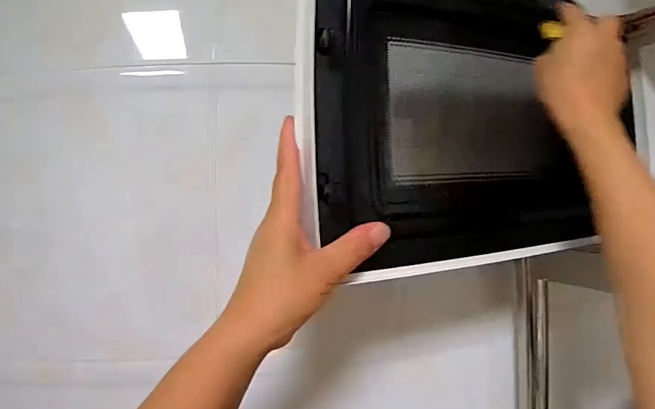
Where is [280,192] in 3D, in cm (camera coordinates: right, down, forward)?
(-3.3, -0.8, 31.1)

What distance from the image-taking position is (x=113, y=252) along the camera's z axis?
0.425m

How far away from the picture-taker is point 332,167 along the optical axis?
12.42 inches

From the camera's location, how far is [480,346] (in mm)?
533

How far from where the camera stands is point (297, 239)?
29.3 cm

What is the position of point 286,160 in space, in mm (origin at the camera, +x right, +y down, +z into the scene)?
(-30, -31, 321)

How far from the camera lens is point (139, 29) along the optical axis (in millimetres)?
1406

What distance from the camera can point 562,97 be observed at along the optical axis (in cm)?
30.0

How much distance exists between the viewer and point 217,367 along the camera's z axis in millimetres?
261

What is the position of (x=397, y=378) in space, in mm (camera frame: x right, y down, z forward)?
(75, 206, 508)

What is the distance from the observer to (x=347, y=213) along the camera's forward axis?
12.44 inches

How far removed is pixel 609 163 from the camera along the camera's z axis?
10.26 inches
